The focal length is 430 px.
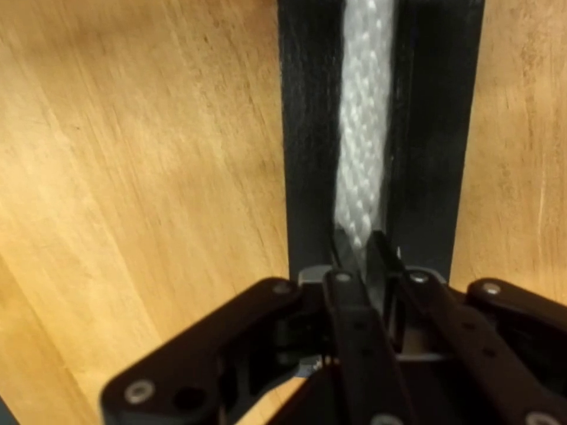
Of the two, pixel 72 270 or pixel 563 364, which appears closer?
pixel 563 364

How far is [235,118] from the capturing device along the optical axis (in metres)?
0.222

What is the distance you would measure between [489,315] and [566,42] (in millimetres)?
147

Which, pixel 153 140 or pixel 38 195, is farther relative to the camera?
pixel 38 195

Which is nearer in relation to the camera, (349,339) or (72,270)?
(349,339)

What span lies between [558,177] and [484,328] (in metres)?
0.158

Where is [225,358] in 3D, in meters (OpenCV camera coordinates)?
(-0.013, 0.032, 0.094)

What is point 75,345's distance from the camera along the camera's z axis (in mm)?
296

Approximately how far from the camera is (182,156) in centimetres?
23.2

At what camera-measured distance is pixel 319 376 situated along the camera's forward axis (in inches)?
3.61

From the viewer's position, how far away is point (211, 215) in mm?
245

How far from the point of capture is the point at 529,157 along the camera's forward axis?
0.216 metres

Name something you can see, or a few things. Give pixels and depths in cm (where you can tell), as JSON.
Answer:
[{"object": "bar", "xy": [313, 148], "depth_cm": 16.2}, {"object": "groove", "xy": [401, 88], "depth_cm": 15.0}, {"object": "rope", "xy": [363, 118]}]

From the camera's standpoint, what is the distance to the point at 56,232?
26.0 cm

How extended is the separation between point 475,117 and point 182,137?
0.482ft

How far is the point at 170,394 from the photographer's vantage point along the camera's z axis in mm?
83

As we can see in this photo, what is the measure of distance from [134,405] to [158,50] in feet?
0.584

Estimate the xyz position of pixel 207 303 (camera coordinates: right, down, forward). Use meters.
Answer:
(-0.047, 0.057, 0.270)
